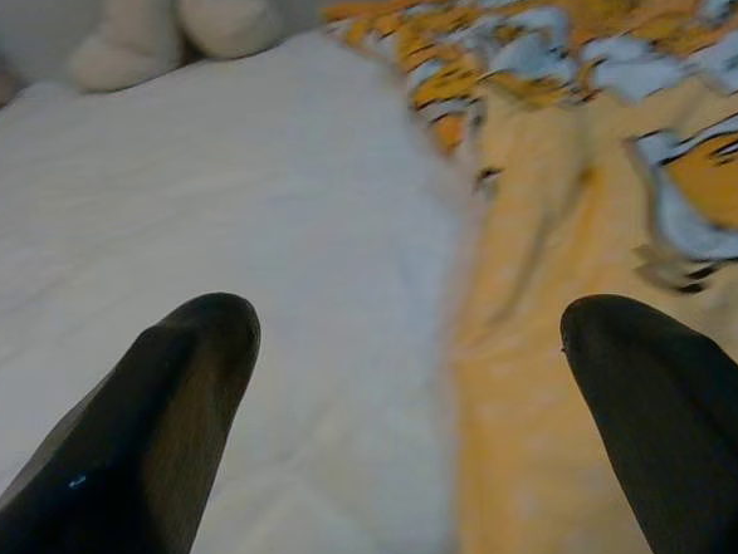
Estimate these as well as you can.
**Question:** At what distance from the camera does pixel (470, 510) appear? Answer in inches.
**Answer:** 9.1 in from the camera.

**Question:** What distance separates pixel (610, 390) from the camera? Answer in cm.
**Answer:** About 8.9 cm.

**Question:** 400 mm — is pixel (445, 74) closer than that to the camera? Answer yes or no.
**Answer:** No.

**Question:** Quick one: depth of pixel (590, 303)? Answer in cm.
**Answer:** That's 9.8 cm.

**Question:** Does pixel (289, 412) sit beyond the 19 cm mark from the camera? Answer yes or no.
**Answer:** Yes.

